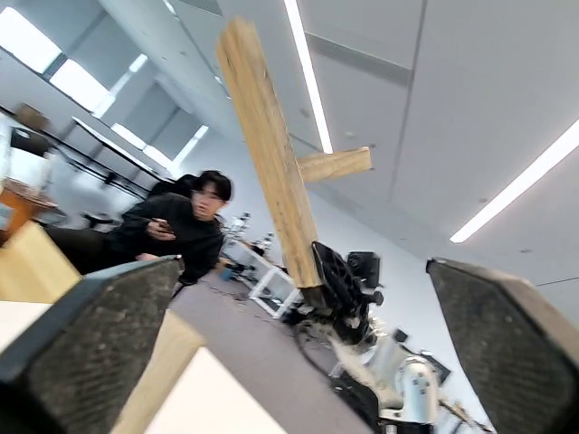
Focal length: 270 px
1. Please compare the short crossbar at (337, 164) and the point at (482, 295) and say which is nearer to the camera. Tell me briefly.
the point at (482, 295)
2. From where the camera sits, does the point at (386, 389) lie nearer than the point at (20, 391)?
no
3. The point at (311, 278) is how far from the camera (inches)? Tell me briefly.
9.5 inches.
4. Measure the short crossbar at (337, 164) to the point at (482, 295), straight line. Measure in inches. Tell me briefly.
About 10.1 inches.
